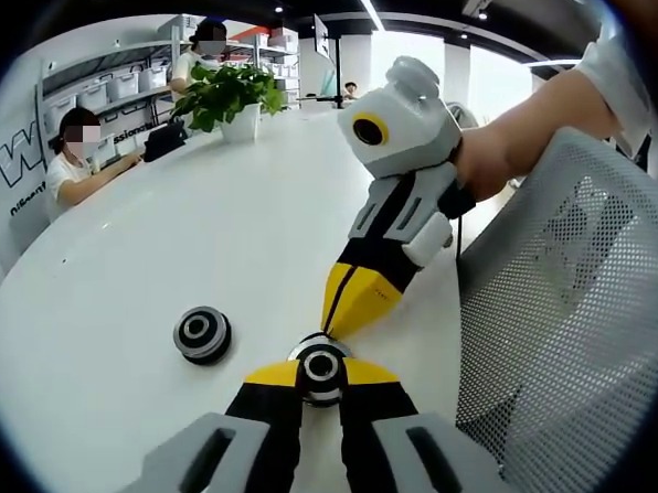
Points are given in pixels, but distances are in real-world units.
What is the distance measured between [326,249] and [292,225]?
60mm

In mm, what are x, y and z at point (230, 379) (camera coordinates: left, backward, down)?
(65, -126, 87)

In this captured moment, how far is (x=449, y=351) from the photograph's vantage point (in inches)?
5.52

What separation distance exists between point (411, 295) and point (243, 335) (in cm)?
13.8

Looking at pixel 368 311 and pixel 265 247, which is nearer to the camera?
pixel 368 311

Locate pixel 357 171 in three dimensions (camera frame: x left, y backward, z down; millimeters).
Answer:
(-51, -409, -137)

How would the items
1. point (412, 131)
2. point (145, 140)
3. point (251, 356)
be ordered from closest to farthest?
point (412, 131) → point (251, 356) → point (145, 140)

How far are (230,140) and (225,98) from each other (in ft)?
0.52

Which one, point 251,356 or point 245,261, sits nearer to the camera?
point 251,356

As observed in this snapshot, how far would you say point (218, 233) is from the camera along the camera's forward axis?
259mm

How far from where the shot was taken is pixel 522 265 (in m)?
0.15

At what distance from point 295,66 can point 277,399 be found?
16.045ft

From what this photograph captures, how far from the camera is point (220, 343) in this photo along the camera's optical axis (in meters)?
0.13

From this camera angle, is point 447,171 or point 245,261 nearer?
point 447,171

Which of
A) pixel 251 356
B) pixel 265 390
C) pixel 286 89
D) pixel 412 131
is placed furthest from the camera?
pixel 286 89

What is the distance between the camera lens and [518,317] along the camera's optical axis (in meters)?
0.13

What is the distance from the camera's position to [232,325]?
0.16 meters

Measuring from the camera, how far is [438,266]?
21.2 cm

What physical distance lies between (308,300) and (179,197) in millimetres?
337

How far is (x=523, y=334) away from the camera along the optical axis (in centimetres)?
11.9

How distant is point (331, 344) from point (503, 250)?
6.99 inches

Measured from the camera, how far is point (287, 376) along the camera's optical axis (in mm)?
90

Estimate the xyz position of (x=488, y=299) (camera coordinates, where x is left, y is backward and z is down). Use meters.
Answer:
(-0.145, -0.173, 0.047)
